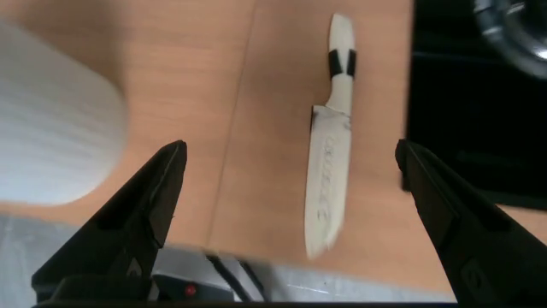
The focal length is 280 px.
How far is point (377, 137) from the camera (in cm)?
33.0
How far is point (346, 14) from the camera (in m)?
0.379
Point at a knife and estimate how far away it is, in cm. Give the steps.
Location: (329, 171)
Edge pixels: (310, 134), (351, 138)
Apparent size = sqrt((351 - 310)**2 + (138 - 134)**2) = 41 px
True size ~ 4.6 cm
Distance from the camera = focal length * true size / apparent size = 280 * 4.6 / 41 = 31.4 cm
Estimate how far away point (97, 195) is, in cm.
33.7
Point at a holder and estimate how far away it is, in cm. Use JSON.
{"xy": [51, 128], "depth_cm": 24.9}
